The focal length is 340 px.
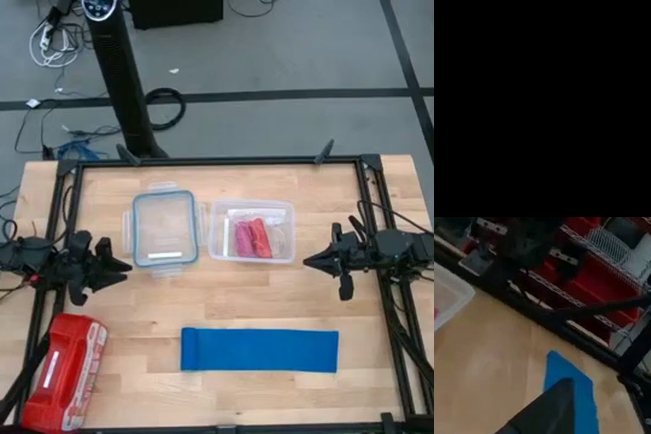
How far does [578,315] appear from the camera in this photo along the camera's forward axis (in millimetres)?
763

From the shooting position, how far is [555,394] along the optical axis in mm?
90

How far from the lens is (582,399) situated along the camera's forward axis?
21.89 inches

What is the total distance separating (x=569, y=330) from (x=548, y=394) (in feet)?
2.221

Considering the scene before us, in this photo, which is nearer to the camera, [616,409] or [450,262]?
[616,409]

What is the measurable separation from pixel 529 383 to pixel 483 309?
18.9cm

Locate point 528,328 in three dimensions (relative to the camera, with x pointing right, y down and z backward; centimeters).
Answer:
(-2.4, 0.6, -67.7)

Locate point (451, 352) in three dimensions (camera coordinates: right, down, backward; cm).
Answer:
(-11.4, 3.5, -45.9)

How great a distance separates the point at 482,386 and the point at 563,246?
288mm

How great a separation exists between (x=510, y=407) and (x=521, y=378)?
0.080 metres

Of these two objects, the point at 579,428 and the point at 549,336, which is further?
the point at 549,336

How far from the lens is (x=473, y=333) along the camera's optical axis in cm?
53.3

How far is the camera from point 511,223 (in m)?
0.560

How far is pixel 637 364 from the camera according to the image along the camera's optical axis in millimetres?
813

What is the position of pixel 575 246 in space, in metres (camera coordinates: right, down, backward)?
(0.058, -0.136, -0.588)

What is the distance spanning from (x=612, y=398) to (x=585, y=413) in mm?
122

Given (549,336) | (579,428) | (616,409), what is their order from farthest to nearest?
(549,336) → (616,409) → (579,428)

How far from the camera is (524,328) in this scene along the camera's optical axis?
0.666 metres

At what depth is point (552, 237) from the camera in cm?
56.7

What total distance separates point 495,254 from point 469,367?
0.372 meters

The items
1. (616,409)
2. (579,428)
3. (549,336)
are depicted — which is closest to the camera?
(579,428)

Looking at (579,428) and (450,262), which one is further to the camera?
(450,262)

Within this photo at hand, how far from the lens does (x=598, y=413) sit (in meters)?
0.548
